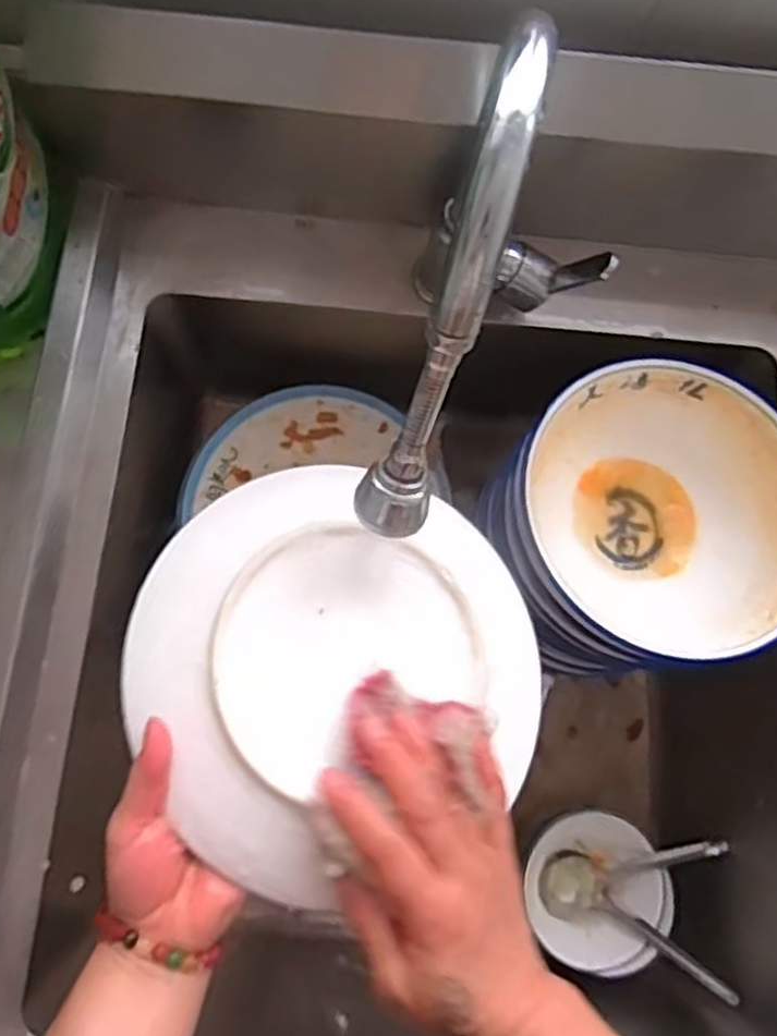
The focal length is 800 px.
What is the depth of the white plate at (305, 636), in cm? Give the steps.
Opposite edges: (330, 467), (330, 912)
Real size ≈ 25.9 cm
Size in pixels = 912 - 467 = 445 px
Depth = focal length × real size / size in pixels = 800 × 25.9 / 445 = 46.6 cm
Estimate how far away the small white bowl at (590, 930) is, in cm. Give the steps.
Opposite edges: (599, 811), (599, 978)
Real size ≈ 13.9 cm
Size in pixels = 978 - 811 = 167 px
Depth = focal length × real size / size in pixels = 800 × 13.9 / 167 = 66.6 cm
